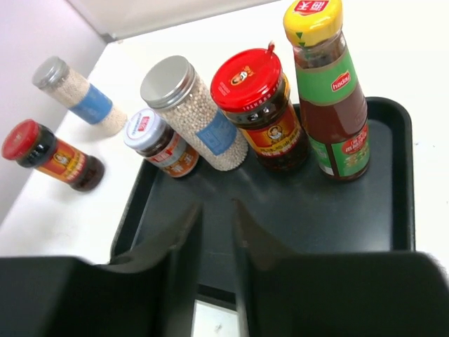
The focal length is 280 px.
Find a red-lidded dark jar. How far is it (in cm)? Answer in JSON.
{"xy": [31, 145], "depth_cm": 38.4}
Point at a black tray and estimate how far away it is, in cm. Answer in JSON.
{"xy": [317, 214], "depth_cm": 29.2}
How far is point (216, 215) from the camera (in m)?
0.35
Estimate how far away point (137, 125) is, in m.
0.34
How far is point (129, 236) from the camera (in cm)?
38.3
